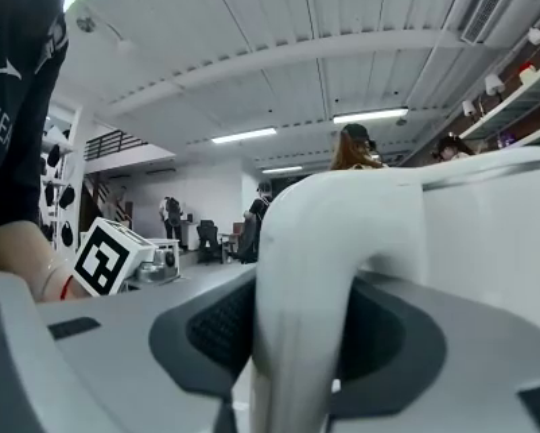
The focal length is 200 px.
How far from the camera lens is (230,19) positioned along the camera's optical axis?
1375 mm

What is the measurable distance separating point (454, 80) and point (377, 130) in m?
1.926

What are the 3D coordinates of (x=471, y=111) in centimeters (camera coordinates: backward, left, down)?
(-150.3, -243.0, -113.1)

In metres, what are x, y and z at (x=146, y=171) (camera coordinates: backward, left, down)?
(-5.975, 3.977, -1.241)

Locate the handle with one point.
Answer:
(300, 348)

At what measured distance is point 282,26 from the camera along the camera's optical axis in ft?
4.775

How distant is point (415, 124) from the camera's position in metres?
3.434

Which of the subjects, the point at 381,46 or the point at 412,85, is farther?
the point at 412,85

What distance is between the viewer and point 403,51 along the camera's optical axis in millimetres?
1597

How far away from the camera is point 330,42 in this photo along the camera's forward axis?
5.090 feet

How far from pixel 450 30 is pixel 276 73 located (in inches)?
87.55

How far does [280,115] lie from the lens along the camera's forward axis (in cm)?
338.6

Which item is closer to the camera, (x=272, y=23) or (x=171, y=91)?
(x=272, y=23)

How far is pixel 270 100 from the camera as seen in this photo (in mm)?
2875

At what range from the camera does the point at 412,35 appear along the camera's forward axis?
4.108 feet

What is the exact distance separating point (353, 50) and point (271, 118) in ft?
6.965

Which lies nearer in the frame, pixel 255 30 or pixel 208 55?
pixel 255 30

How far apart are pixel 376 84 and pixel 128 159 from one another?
6597 mm
